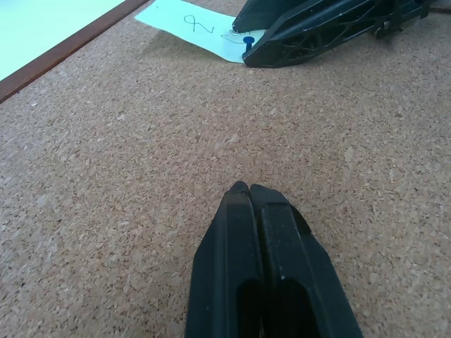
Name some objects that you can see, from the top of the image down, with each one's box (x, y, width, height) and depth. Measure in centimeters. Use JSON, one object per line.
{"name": "light green paper note", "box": [135, 0, 130, 63], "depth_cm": 17.8}
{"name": "cork board", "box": [0, 14, 451, 324], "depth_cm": 12.3}

